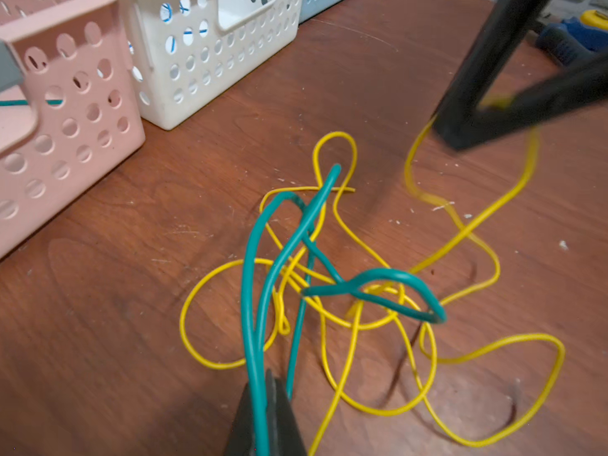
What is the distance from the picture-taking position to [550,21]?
36.0cm

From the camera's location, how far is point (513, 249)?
18.4cm

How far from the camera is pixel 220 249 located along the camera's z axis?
0.484 feet

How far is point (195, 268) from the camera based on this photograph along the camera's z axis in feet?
0.455

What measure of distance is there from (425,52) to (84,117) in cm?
32.9

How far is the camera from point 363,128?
0.752ft

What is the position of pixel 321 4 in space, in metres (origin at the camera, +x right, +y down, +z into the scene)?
(0.017, -0.244, 0.333)

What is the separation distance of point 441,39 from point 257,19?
9.28 inches

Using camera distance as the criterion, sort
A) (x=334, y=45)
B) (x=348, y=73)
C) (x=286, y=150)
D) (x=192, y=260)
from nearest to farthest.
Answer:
1. (x=192, y=260)
2. (x=286, y=150)
3. (x=348, y=73)
4. (x=334, y=45)

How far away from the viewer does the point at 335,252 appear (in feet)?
0.525

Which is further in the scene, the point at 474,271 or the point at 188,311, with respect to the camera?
the point at 474,271

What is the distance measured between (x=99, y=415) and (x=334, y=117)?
22.6 cm

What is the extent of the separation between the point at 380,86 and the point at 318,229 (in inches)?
6.67

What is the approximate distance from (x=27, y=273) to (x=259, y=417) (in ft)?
0.454

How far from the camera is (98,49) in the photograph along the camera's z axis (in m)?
0.121

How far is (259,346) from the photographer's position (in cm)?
7.4

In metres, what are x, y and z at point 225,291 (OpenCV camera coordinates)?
(-0.040, 0.030, 0.135)

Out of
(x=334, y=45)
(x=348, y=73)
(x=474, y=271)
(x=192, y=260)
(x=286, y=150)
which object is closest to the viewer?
(x=192, y=260)

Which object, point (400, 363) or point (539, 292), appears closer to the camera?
point (400, 363)

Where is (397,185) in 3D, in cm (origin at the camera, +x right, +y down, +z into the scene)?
(6.1, -2.6, 19.8)

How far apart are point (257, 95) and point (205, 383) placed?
0.204m

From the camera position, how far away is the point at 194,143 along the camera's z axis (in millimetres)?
189

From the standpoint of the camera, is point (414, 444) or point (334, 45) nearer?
point (414, 444)
